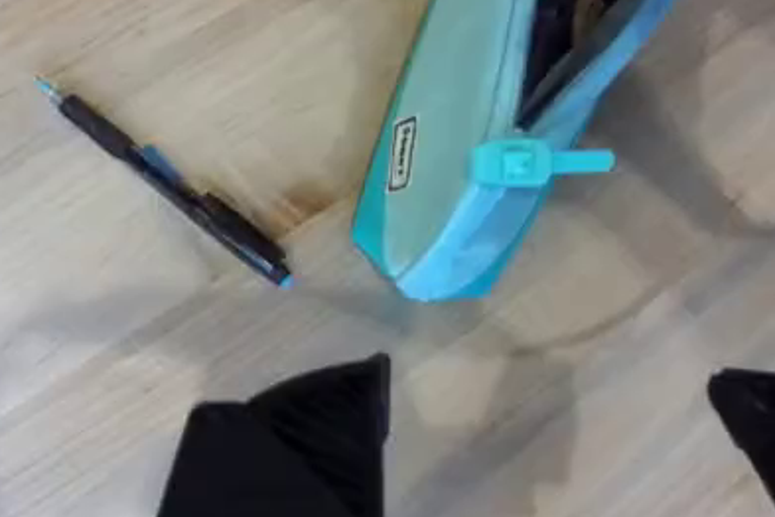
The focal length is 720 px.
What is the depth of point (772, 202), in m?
0.414
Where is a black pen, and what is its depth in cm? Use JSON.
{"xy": [202, 206], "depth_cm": 33.7}
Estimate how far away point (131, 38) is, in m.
0.343
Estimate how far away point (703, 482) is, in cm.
39.4
